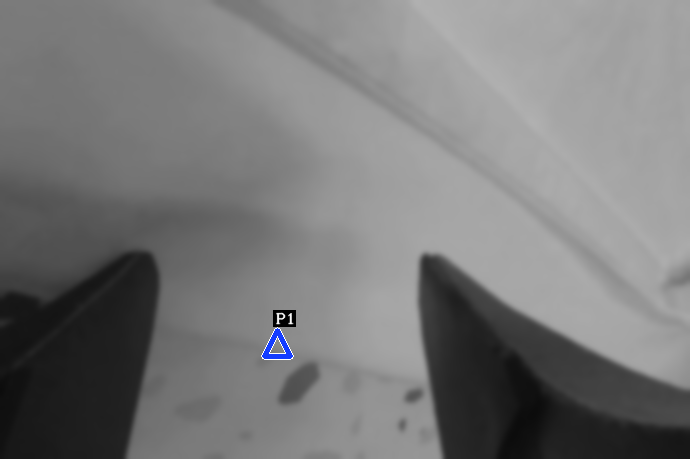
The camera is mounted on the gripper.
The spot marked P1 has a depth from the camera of 0.187 m.
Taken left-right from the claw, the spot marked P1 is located 0.004 m left.
